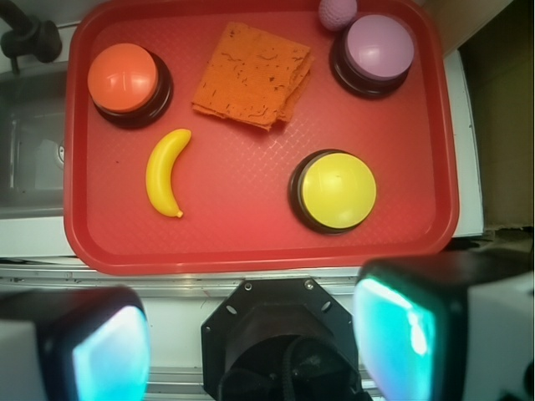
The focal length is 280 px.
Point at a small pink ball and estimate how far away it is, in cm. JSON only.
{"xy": [338, 12], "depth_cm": 26.7}
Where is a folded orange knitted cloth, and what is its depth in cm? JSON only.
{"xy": [252, 75], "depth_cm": 27.2}
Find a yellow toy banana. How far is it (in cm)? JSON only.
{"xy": [165, 173], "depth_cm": 27.1}
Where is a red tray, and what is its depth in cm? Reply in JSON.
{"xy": [251, 242], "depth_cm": 28.7}
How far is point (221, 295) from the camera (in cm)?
28.4
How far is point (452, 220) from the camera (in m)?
0.282
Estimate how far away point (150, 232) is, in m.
0.285
